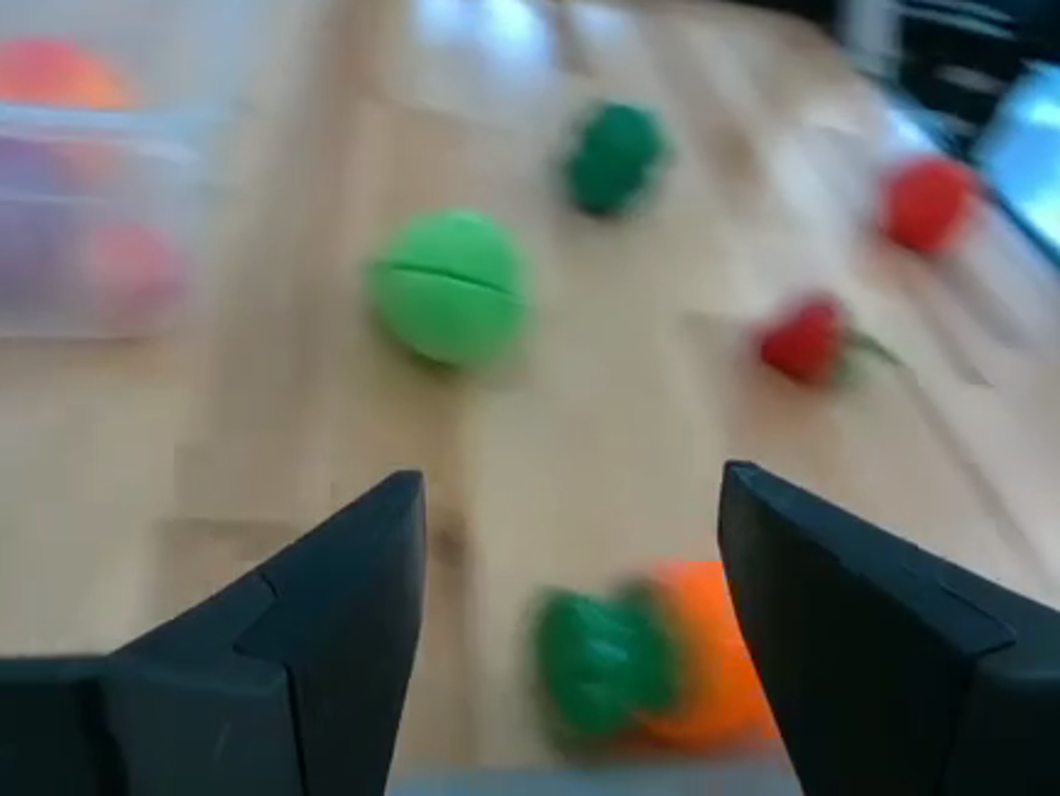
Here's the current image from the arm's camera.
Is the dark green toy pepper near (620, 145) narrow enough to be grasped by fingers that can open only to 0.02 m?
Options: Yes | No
No

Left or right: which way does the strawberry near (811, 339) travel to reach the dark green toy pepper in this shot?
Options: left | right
left

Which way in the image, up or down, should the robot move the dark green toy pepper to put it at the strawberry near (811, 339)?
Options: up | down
down

